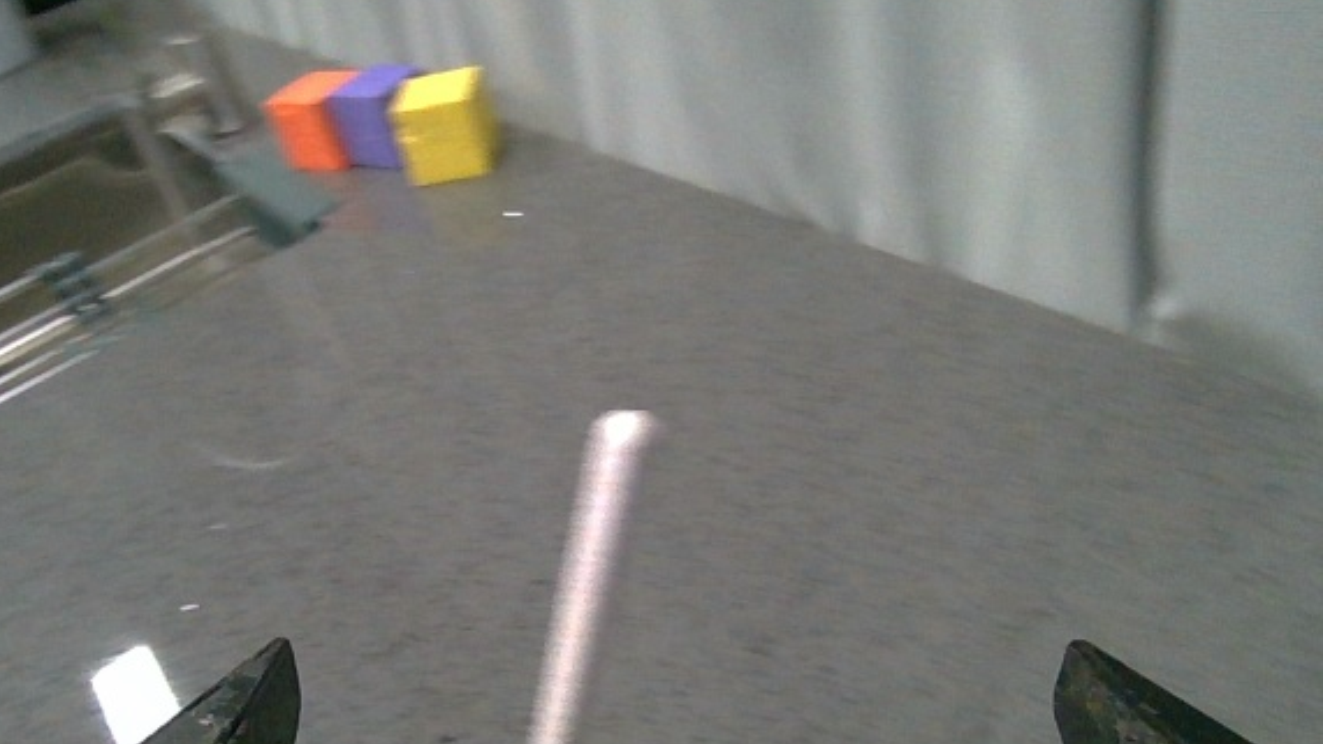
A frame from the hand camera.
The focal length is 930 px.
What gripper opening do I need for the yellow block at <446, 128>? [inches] 3.1 in
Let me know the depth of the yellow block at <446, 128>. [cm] 68.0 cm
